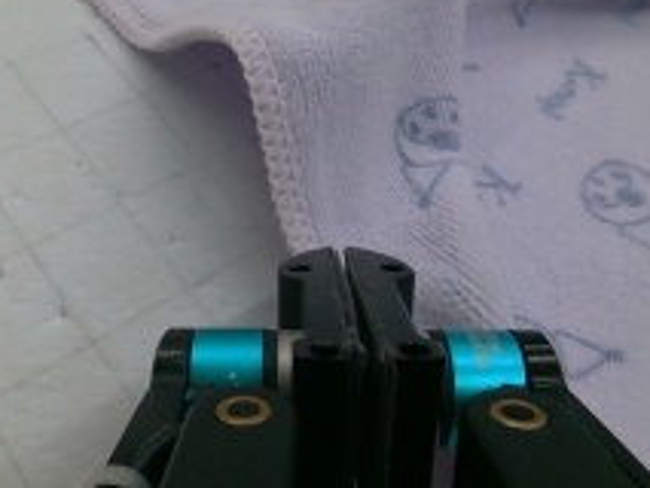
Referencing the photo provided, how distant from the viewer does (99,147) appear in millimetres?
138

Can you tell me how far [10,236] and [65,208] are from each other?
0.038 ft

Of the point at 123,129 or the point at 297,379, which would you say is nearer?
the point at 297,379

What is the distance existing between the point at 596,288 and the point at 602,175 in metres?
0.038

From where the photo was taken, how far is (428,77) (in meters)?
0.141

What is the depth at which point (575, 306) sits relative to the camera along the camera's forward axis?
0.118 meters

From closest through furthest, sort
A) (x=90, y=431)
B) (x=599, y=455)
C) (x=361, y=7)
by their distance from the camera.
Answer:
(x=599, y=455)
(x=90, y=431)
(x=361, y=7)

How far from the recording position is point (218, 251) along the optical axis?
12.8 cm

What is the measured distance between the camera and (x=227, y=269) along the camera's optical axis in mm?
126

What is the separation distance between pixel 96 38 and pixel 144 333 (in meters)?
0.082

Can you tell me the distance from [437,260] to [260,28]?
0.049m

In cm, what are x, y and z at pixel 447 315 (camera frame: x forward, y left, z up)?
(10.7, -1.9, -1.2)

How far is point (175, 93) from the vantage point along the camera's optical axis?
0.152 meters

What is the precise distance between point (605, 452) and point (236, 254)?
79mm

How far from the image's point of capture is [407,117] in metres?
0.135

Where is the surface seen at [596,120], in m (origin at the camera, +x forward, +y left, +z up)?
(0.166, -0.065, 0.030)

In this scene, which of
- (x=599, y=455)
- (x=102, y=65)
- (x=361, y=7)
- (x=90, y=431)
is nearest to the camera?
(x=599, y=455)

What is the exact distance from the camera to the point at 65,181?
0.131m

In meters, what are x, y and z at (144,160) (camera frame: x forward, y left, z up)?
(0.138, 0.038, 0.018)

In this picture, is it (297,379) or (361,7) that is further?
(361,7)

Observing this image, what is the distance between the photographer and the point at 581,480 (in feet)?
0.205

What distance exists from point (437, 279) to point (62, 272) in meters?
0.067

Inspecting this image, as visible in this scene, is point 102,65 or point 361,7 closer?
point 361,7
